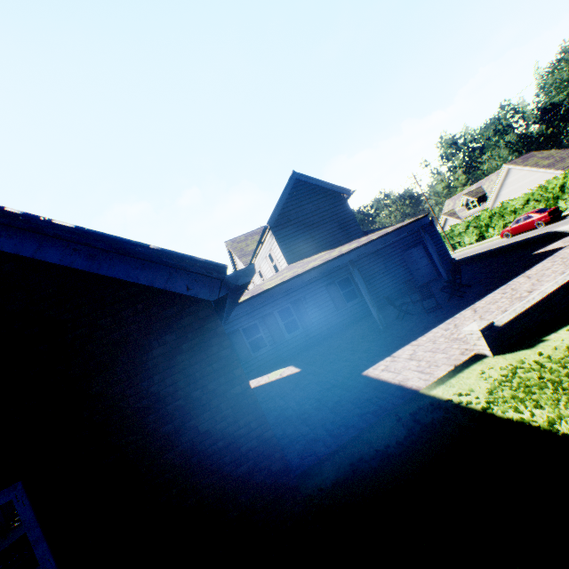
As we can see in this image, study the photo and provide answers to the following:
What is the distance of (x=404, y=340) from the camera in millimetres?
9062

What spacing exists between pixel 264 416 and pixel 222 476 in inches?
26.3

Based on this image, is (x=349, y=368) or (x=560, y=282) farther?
(x=349, y=368)

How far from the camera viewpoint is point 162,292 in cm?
296

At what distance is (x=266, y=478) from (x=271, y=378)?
9.83 metres

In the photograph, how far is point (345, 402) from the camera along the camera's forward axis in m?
6.78

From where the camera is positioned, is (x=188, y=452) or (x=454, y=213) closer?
(x=188, y=452)

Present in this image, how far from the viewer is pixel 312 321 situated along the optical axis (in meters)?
15.7

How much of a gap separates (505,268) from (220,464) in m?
13.5

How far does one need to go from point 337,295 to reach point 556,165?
38.8 metres

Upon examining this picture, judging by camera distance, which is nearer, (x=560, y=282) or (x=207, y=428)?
(x=207, y=428)

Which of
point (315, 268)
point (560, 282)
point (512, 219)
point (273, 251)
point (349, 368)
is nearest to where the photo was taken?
point (560, 282)

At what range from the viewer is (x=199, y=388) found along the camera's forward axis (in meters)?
2.89

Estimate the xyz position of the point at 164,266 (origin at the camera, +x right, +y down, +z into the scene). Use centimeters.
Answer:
(-106, -16, 251)

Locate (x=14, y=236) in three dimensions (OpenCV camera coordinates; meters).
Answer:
(-2.18, -0.38, 2.30)

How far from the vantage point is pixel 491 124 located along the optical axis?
249ft

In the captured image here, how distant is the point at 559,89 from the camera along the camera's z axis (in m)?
62.8

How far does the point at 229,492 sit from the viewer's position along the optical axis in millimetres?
2799

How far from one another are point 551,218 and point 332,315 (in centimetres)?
2345

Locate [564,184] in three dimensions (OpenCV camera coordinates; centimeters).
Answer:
(2573, -917, 2609)

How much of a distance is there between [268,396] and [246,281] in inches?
345

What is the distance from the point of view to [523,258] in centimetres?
1194

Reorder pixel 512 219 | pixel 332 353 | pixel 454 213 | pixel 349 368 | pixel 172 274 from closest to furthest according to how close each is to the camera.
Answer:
pixel 172 274 → pixel 349 368 → pixel 332 353 → pixel 512 219 → pixel 454 213
